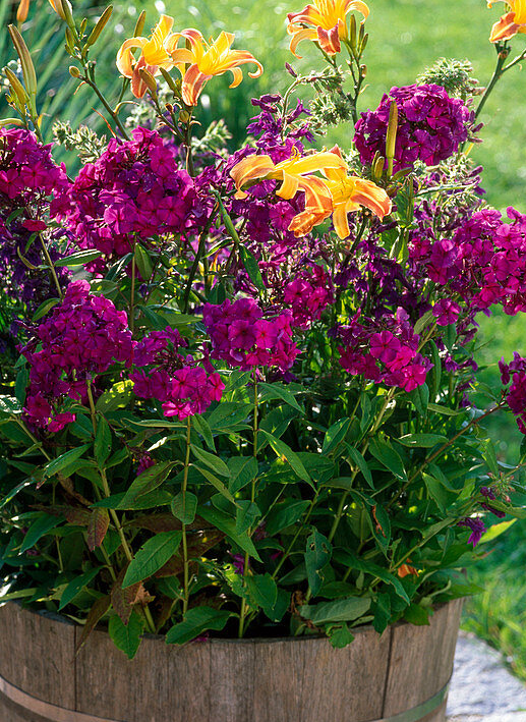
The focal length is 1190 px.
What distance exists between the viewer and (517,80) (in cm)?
919

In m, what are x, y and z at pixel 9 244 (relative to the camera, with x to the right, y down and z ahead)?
(-0.38, -0.17, 1.80)

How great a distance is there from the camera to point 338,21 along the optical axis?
6.11 feet

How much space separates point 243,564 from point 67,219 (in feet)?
2.02

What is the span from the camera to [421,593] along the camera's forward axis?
2084 millimetres

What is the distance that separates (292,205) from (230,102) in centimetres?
332

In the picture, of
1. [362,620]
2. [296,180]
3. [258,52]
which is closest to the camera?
[296,180]

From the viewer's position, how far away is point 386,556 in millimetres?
1988

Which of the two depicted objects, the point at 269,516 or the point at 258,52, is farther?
the point at 258,52

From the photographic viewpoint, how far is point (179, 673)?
1.88m

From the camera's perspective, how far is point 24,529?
2.02 metres

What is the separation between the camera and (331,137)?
5.74 meters

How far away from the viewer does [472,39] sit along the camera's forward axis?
31.4 feet

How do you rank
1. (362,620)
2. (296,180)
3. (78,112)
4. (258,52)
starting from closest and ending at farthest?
1. (296,180)
2. (362,620)
3. (78,112)
4. (258,52)

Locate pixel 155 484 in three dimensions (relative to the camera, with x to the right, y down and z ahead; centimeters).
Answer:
(-16, 18, 178)

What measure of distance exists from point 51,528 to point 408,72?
7446mm

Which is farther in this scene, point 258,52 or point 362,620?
point 258,52

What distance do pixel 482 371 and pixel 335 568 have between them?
540mm

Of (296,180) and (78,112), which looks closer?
(296,180)

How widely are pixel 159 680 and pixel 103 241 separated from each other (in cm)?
71

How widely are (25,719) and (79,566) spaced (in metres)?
0.32

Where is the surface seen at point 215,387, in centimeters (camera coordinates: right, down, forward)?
(-7, 4, 164)

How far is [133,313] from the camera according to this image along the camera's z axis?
1.81 m
